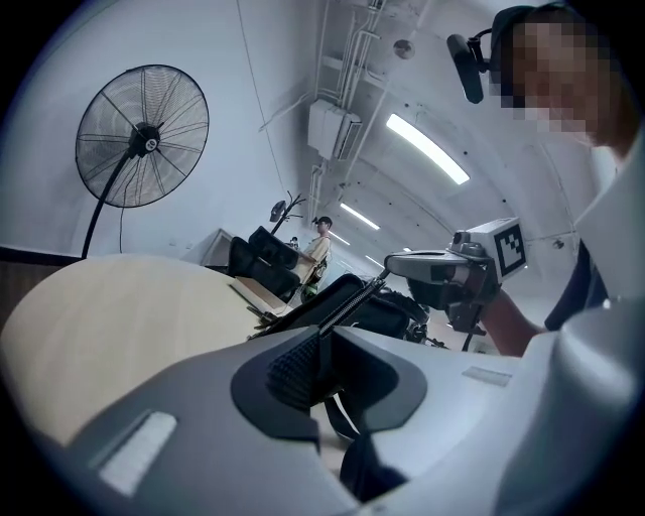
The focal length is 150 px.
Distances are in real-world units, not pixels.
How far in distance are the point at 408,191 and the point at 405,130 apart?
1.836 m

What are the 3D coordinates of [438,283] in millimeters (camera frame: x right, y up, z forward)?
(139, -35, 156)

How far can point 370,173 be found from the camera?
3.192 metres

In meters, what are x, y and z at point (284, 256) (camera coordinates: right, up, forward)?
(-0.226, -0.010, 0.868)

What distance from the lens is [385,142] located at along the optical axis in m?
2.152

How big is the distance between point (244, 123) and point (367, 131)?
157.8 cm

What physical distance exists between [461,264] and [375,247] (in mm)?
5804

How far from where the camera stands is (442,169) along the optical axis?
1.457 meters

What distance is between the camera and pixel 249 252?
865 millimetres

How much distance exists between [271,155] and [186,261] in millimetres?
1941

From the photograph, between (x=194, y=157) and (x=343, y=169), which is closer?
(x=194, y=157)

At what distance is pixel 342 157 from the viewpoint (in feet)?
8.013

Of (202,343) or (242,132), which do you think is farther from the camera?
(242,132)

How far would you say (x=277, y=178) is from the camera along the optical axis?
262.5 centimetres

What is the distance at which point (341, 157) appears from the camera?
243.4 cm

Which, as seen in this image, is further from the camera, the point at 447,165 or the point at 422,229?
the point at 422,229

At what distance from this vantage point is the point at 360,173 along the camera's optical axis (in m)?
3.372

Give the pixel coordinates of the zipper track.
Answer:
(354, 303)
